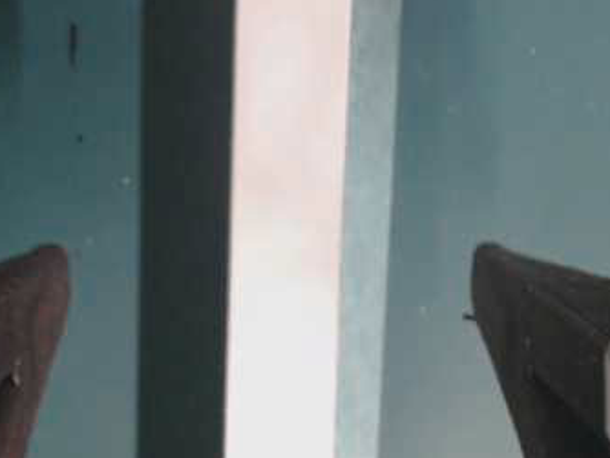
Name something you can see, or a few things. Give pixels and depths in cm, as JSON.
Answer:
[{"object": "wooden board", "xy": [285, 199], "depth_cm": 19.0}]

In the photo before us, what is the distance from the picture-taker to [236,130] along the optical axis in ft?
0.62

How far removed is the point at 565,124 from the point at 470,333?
0.04 m

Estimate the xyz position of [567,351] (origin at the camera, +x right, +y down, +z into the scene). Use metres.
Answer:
(0.028, 0.013, 0.125)

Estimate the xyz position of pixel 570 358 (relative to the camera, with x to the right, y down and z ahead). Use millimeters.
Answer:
(28, 14, 124)

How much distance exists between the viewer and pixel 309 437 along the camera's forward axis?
19.6 cm

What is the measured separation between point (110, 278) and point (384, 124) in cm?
5.3

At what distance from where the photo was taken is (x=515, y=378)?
0.494 feet

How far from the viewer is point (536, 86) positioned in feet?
0.64

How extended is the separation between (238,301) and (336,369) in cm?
2.0

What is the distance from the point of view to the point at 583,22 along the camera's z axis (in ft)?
0.64

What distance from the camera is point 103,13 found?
189mm

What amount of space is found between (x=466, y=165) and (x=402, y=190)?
1.2 cm

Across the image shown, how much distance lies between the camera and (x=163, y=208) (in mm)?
194

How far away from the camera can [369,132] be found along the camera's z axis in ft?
0.64
